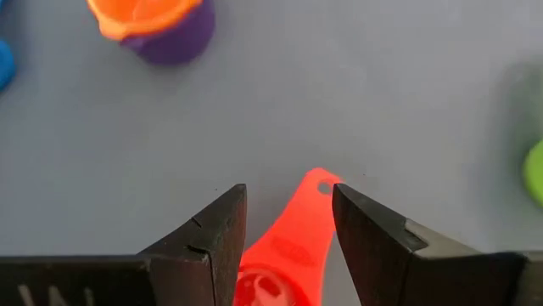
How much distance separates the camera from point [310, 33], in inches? About 8 inches.
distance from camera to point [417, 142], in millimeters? 202 millimeters or so.
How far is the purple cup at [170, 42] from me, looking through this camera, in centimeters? Somewhere near 19 centimeters.
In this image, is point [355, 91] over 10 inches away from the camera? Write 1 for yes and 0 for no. 0
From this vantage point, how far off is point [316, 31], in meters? I'd say 0.21 meters.
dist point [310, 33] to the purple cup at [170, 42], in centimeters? I get 10 centimeters.
